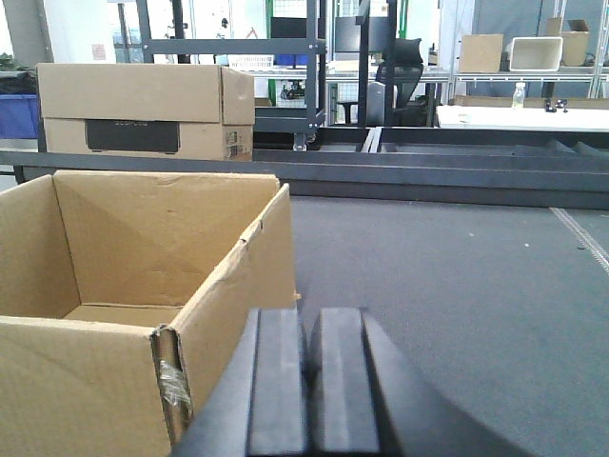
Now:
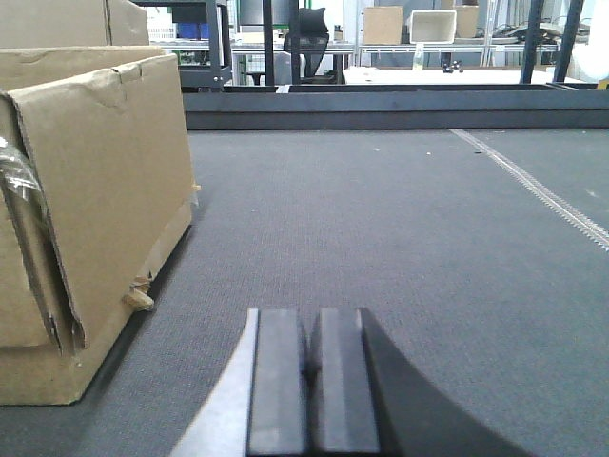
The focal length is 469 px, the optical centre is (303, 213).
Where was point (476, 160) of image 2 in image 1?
[578, 259]
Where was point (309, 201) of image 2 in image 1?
[401, 305]
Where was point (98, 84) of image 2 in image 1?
[232, 267]
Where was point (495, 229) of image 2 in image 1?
[595, 369]
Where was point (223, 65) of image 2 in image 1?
[318, 108]
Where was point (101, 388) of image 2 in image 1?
out of view
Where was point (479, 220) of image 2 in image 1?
[578, 352]
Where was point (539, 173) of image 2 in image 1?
out of view
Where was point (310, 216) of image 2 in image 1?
[402, 328]
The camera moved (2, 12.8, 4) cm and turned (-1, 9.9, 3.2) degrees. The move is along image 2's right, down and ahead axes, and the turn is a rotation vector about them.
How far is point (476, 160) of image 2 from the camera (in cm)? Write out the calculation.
Same point in image 1: (578, 259)
Lens distortion: small
Without the rotation = (578, 259) rotated by (1, -9.9, -3.2) degrees = (480, 235)
Disparity in y = 235 - 160 = 75 px
Pixels from centre = 235 - 213 = 22 px
Depth = (focal length · move down - pixels from centre · move ahead) / disparity = (469 · 12.8 - 22 · 4) / 75 = (6003.2 - 88) / 75 = 5915.2 / 75 = 78.9 cm
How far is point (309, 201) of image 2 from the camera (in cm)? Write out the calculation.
Same point in image 1: (401, 305)
Lens distortion: small
Without the rotation = (401, 305) rotated by (1, -9.9, -3.2) degrees = (323, 291)
Disparity in y = 291 - 201 = 90 px
Pixels from centre = 291 - 213 = 78 px
Depth = (focal length · move down - pixels from centre · move ahead) / disparity = (469 · 12.8 - 78 · 4) / 90 = (6003.2 - 312) / 90 = 5691.2 / 90 = 63.2 cm
